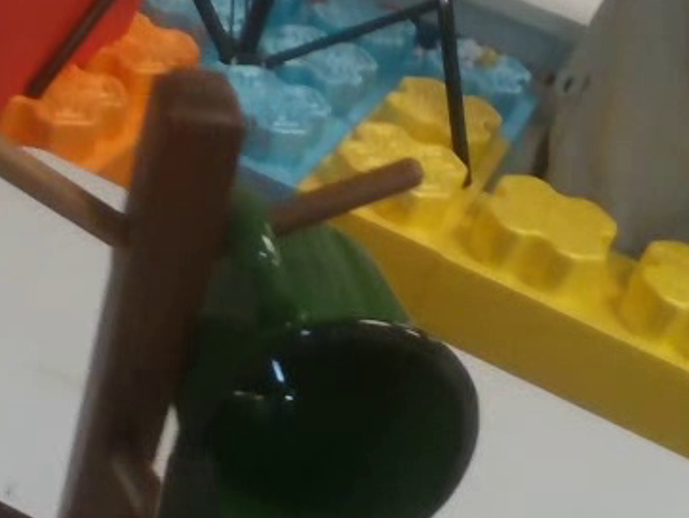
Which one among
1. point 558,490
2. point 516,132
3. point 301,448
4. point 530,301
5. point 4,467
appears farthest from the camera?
point 516,132

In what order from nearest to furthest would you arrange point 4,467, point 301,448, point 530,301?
point 301,448, point 4,467, point 530,301

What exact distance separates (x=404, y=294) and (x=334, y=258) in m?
0.74

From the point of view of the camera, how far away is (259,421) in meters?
0.39

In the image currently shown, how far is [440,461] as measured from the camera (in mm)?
347

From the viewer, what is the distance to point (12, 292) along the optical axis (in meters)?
0.69

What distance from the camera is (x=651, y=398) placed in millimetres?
1047

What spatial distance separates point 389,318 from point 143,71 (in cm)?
83.0

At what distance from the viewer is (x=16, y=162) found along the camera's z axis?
287 mm

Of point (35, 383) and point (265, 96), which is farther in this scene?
point (265, 96)

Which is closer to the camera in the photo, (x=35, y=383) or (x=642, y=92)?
(x=35, y=383)

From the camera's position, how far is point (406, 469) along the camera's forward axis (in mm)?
358

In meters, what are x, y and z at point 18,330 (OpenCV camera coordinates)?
(-0.191, 0.042, 0.661)

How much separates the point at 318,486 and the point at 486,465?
1.096 ft

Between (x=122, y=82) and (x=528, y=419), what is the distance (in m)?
0.56

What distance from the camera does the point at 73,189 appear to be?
0.30 m

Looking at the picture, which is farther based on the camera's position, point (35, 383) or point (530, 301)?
point (530, 301)

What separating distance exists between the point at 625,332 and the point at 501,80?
1.338 ft

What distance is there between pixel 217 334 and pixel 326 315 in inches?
1.35

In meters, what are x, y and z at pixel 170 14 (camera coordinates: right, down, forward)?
(-0.184, -0.259, 1.211)

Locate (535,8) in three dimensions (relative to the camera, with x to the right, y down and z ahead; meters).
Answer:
(0.232, -0.306, 1.440)

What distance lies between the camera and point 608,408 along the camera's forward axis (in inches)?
41.95

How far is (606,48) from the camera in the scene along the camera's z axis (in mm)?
1156
